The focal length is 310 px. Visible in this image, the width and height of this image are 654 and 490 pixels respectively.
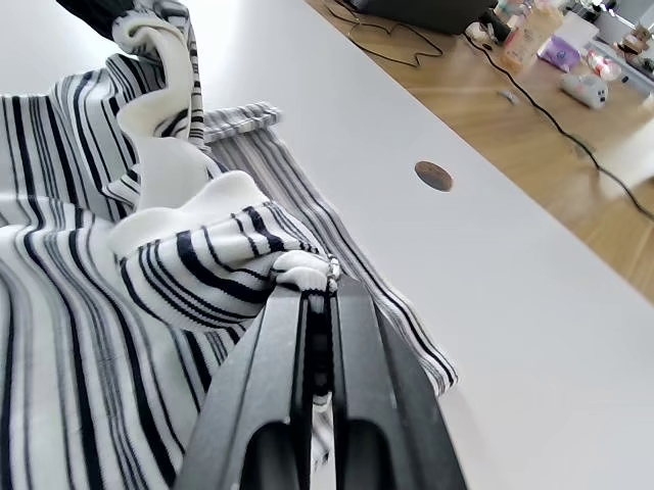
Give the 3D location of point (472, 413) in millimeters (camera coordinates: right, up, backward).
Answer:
(93, -96, -198)

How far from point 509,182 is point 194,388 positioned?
43.5 cm

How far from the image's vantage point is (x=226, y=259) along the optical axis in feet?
0.308

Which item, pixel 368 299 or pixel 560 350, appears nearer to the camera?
pixel 368 299

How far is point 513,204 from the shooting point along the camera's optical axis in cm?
37.9

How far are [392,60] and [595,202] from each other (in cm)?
39.8

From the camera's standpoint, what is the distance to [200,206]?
4.46 inches

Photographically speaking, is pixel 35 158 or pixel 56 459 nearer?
pixel 56 459

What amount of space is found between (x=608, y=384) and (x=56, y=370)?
376 millimetres

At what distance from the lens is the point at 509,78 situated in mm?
726

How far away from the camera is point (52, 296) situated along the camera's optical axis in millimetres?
159

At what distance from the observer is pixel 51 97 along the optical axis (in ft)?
0.668

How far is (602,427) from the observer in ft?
0.734

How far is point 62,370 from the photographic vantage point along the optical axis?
0.145 metres

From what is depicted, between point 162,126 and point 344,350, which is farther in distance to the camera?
point 162,126

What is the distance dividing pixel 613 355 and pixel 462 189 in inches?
8.41

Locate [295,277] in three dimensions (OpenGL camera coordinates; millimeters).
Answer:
(-8, -4, -85)
